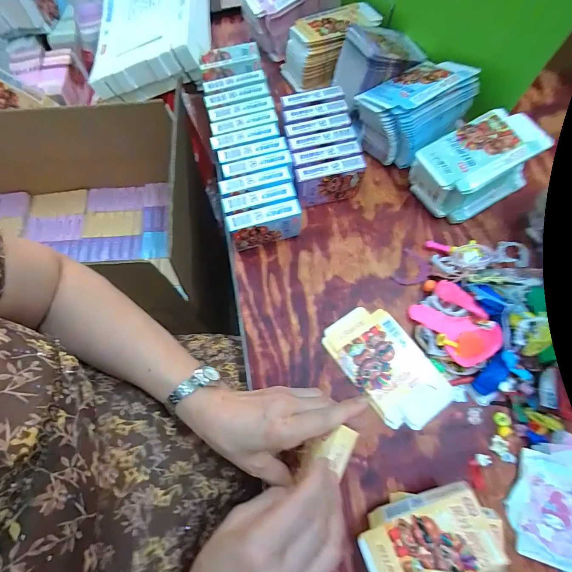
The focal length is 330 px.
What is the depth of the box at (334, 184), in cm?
45.8
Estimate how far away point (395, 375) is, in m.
0.40
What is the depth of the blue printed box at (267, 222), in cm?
43.6
